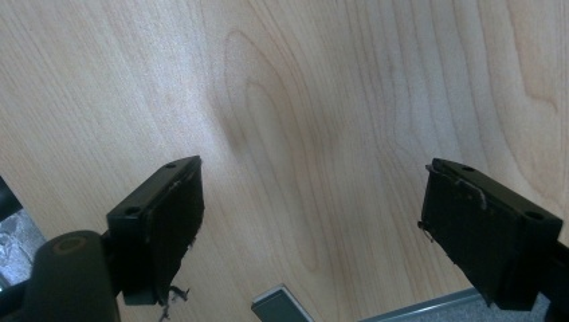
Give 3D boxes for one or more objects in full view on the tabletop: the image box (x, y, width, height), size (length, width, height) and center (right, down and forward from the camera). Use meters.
black rectangular object: [107, 156, 97, 149]; [0.030, 0.015, 0.064]; [-0.039, 0.016, 0.108] m
black rectangular object: [420, 158, 142, 152]; [0.032, 0.013, 0.069]; [0.062, 0.017, 0.110] m

